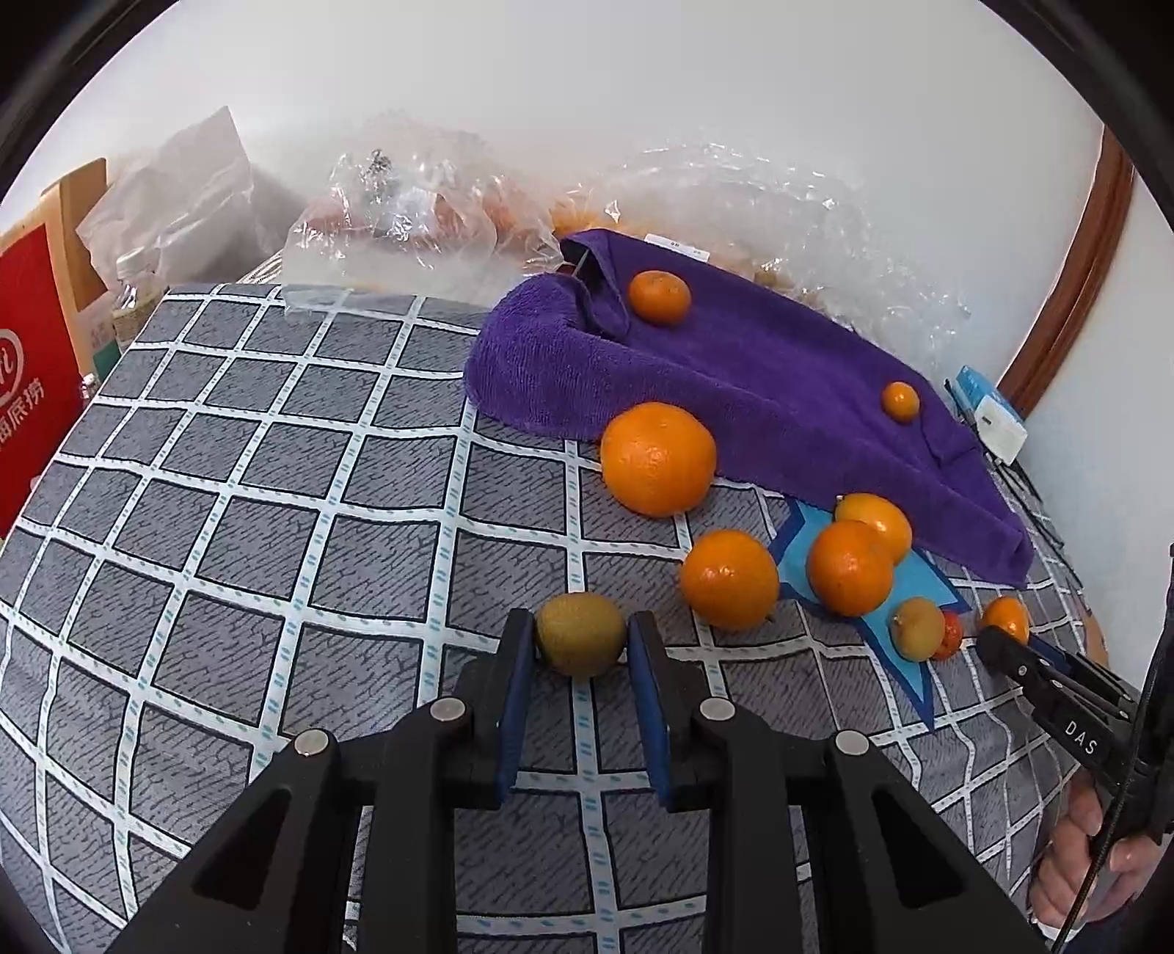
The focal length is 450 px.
Of the large orange at pixel (658,455) and the purple towel at pixel (784,385), the one farther from the camera is the purple towel.
The estimated distance from the large orange at pixel (658,455) to the smaller orange at pixel (727,571) is 4.4 cm.
The 3D distance between the yellow-green fruit at pixel (580,627) and the purple towel at pixel (784,385) comes to 23.1 cm.
The breadth of the large orange at pixel (658,455) is about 4.1 cm.
